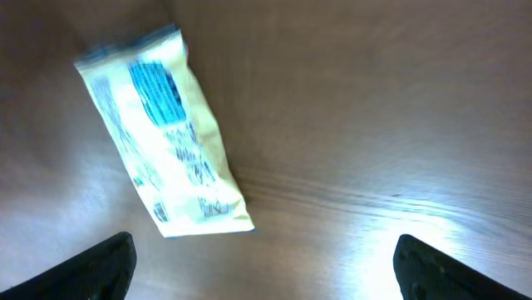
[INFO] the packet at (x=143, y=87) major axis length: 21 cm
